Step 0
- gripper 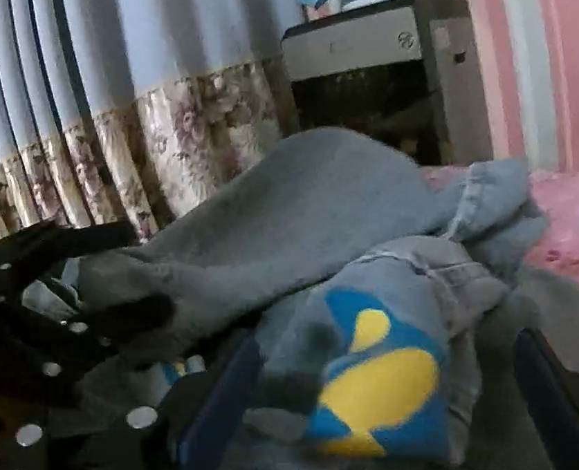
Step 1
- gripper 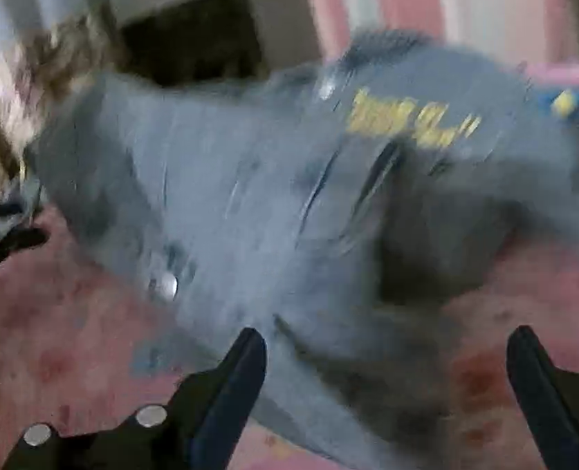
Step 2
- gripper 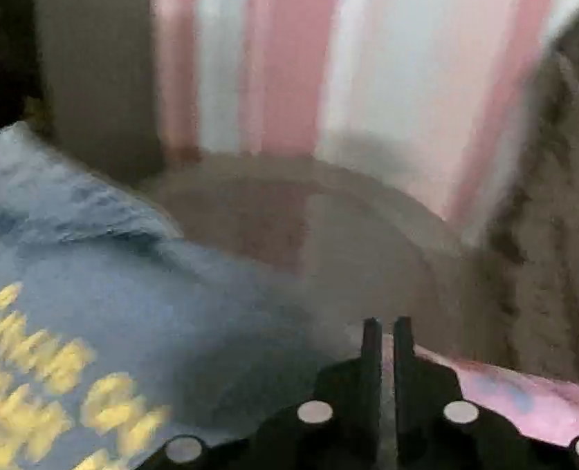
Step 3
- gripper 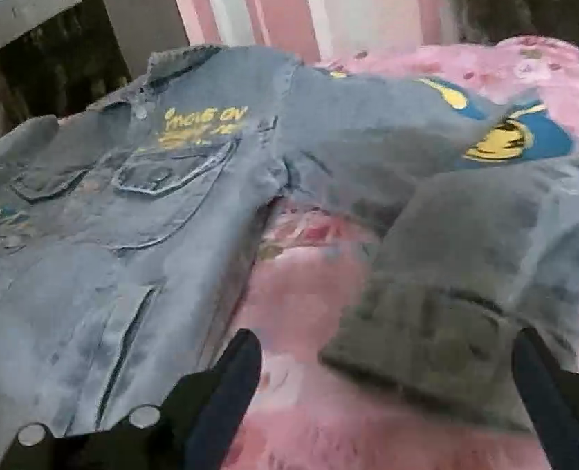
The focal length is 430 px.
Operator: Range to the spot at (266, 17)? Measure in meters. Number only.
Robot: 0.921
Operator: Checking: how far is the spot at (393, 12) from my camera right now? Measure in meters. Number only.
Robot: 0.840
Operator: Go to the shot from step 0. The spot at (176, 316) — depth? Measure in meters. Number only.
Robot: 0.209
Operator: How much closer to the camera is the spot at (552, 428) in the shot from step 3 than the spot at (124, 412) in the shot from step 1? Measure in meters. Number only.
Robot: 0.142
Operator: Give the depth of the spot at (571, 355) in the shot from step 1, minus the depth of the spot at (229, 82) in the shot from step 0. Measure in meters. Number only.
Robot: -0.830
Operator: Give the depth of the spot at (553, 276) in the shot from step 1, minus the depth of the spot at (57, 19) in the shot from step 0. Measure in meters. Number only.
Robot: -0.500
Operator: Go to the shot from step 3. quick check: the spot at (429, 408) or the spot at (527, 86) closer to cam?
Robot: spot at (429, 408)
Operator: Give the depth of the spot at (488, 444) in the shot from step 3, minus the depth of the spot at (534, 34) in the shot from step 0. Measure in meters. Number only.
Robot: -0.665
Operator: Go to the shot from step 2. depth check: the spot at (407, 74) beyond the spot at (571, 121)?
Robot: Yep
